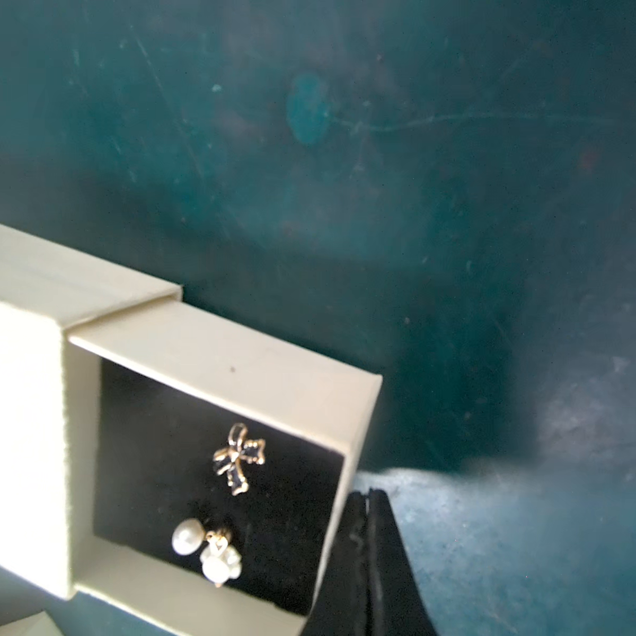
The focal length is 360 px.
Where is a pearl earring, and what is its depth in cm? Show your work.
Pixel: (221, 557)
Endpoints: (181, 523), (239, 574)
Size in pixels = √((239 - 181)² + (574 - 523)²) = 77 px
True size ≈ 2.5 cm
Distance = focal length × true size / size in pixels = 360 × 2.5 / 77 = 11.7 cm
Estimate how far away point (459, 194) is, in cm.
8.8
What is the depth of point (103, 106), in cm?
10.4
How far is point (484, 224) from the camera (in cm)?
8.8
